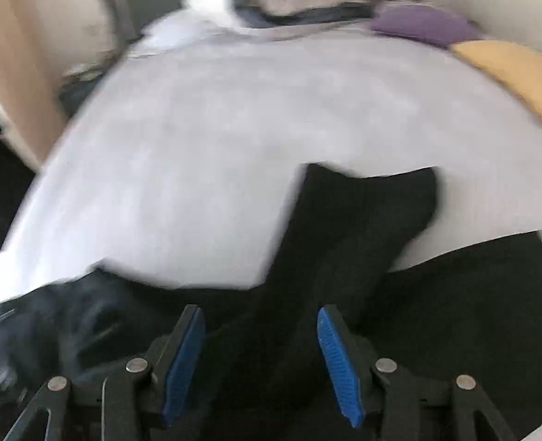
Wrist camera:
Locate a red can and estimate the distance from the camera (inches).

Not visible

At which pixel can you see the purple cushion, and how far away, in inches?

(426, 23), 24.9 in

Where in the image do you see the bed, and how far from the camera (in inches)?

(211, 124), 18.4 in

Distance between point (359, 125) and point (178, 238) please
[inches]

12.0 in

